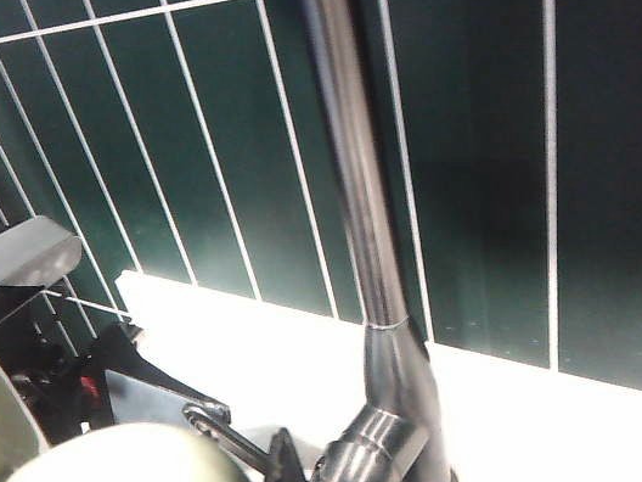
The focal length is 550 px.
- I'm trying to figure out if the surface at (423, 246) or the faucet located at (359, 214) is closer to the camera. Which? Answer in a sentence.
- For the surface at (423, 246) versus the faucet located at (359, 214), closer to the camera is the faucet located at (359, 214).
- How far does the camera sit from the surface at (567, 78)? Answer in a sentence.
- In this image, the depth of the surface at (567, 78) is roughly 0.255 m.
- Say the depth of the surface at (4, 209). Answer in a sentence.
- The surface at (4, 209) is at a depth of 0.688 m.
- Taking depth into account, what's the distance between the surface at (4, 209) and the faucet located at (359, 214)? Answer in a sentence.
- The direct distance between the surface at (4, 209) and the faucet located at (359, 214) works out to 0.601 m.
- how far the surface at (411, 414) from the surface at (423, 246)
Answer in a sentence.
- The vector from the surface at (411, 414) to the surface at (423, 246) has a length of 0.106 m.
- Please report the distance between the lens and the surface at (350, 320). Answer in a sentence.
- The camera is separated from the surface at (350, 320) by 0.441 m.
